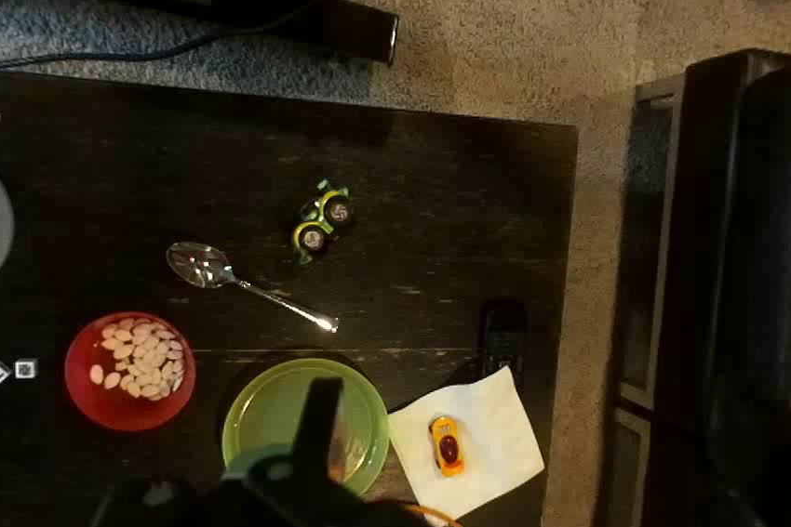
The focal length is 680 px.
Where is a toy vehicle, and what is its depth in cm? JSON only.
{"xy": [445, 437], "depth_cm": 80.3}
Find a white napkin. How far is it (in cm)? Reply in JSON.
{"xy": [498, 444], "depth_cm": 82.2}
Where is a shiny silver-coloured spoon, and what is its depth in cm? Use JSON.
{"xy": [196, 260], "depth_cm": 70.5}
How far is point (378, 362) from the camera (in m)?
0.782
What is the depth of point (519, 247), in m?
0.800
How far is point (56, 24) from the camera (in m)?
1.005
